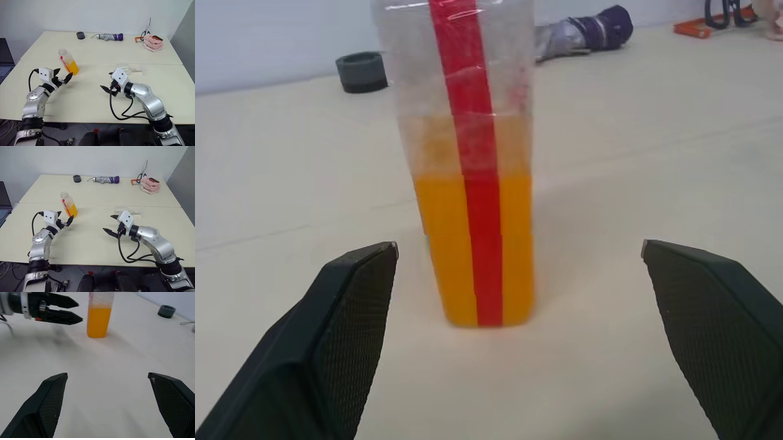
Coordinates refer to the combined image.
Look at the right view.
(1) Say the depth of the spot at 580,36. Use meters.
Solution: 0.49 meters from the camera.
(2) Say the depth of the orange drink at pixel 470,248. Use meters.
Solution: 0.14 meters from the camera.
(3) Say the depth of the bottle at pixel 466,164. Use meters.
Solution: 0.13 meters from the camera.
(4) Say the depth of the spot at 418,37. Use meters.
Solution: 0.11 meters from the camera.
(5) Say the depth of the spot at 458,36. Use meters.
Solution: 0.11 meters from the camera.
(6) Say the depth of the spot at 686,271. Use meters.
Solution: 0.08 meters from the camera.
